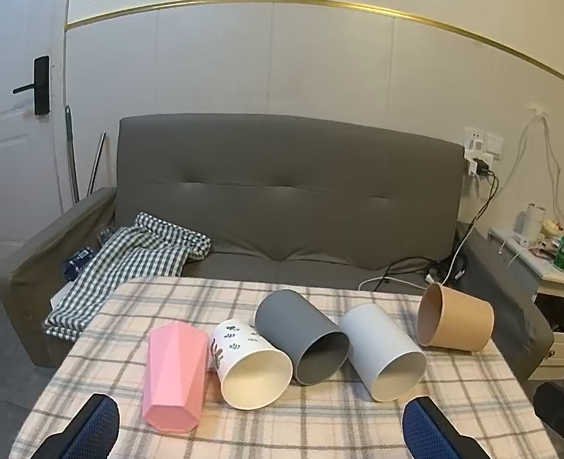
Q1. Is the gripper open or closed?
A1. The gripper is open.

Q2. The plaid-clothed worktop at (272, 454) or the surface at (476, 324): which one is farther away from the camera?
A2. the surface at (476, 324)

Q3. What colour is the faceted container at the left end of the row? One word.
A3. Pink

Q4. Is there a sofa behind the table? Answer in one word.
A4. Yes

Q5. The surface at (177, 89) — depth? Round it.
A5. 111 centimeters

